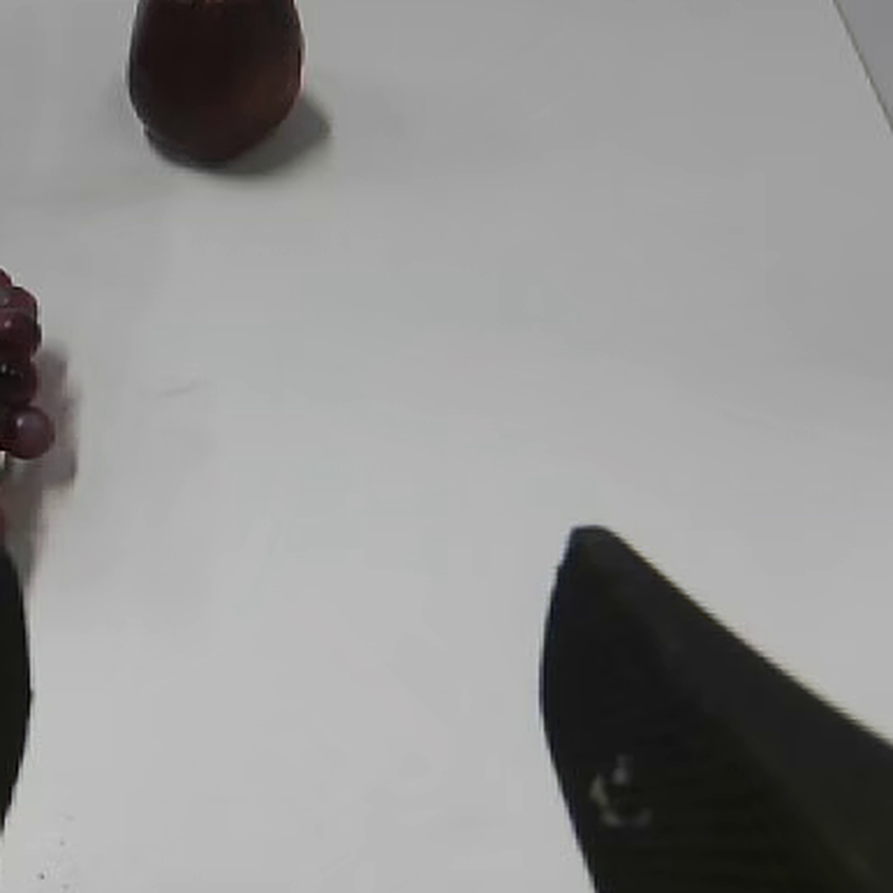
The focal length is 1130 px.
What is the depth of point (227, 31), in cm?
40.0
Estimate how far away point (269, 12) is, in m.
0.403
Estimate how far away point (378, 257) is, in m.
0.409
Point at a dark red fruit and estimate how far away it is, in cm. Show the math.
Position in the image: (220, 47)
Opposite edges: (130, 50), (304, 50)
Size in the image = 304 - 130 = 174 px
Actual size ~ 6.4 cm
Distance from the camera = focal length * actual size / size in the image = 1130 * 6.4 / 174 = 41.6 cm
